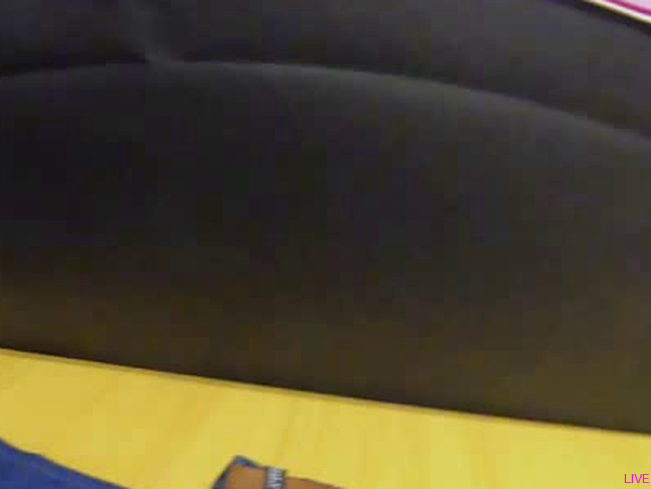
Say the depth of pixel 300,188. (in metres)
It's about 0.317 meters away.
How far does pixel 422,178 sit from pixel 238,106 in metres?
0.115 meters or so.
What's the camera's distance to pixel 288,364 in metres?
Close to 0.367 meters.
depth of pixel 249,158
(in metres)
0.309 meters or so.
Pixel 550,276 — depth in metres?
0.336 meters.
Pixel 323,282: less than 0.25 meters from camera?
no
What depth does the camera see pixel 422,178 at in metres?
0.314 meters from the camera.
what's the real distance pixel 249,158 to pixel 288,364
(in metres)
0.166 meters or so.
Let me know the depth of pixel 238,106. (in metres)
Depth: 0.297 meters.
